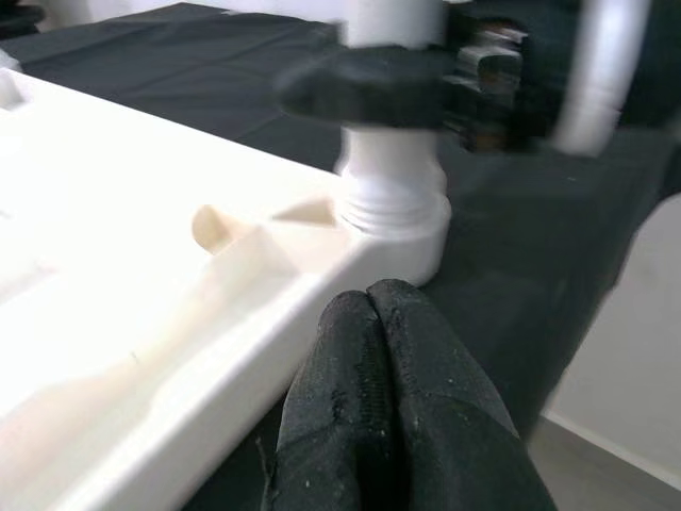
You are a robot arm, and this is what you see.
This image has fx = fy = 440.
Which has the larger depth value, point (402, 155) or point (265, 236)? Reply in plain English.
I'd go with point (265, 236).
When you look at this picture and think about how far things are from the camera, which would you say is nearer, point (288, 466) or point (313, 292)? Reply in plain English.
Closer: point (288, 466)
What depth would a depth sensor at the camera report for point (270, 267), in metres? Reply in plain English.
Around 0.219 m.
